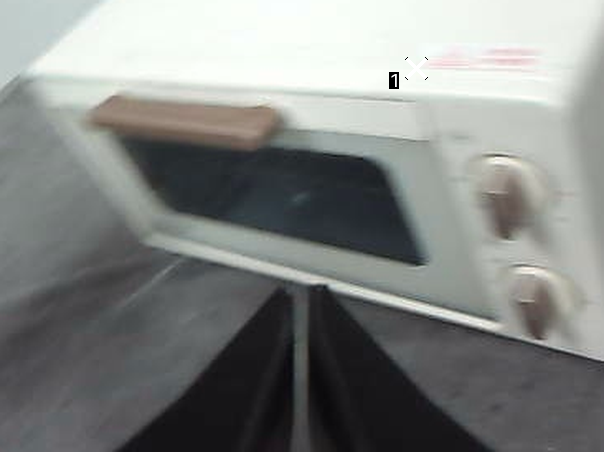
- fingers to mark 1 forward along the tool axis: 8.6 inches.
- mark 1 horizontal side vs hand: Right.
